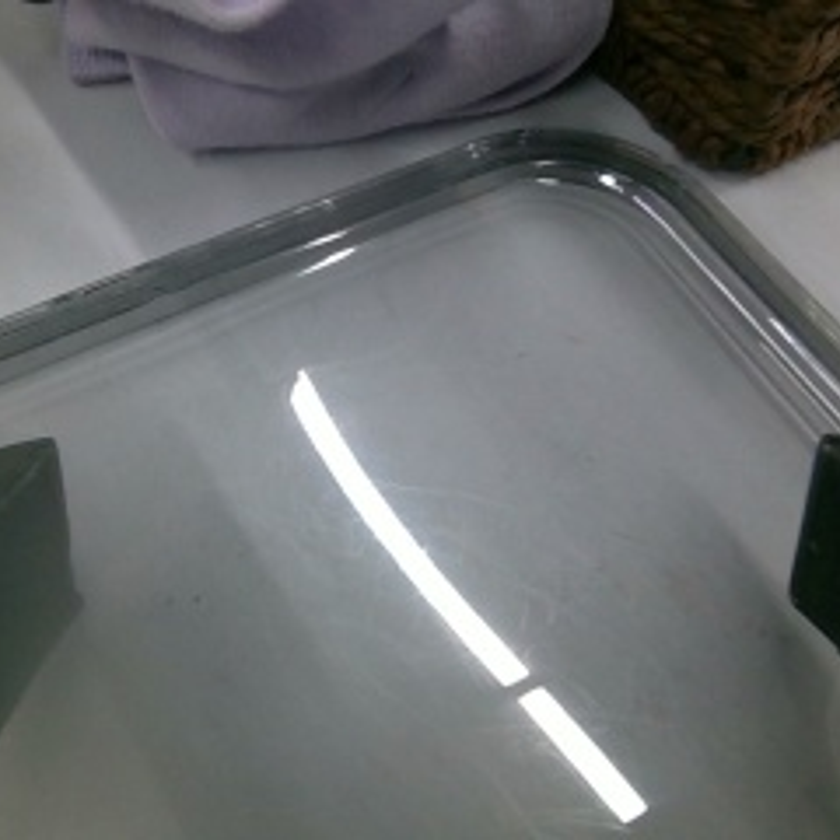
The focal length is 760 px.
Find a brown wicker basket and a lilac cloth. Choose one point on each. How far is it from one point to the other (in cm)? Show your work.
Brown wicker basket: at (757, 78), depth ≈ 11.9 cm
Lilac cloth: at (253, 71), depth ≈ 12.8 cm
Gap in the image plane ≈ 8.1 cm
Depth gap = 12.8 - 11.9 = 0.9 cm
Distance = sqrt(gap in the image plane^2 + depth gap^2) = sqrt(8.1^2 + 0.9^2) = 8.1 cm
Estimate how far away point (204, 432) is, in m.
0.114
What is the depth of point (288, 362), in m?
0.120
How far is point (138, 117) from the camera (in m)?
0.147
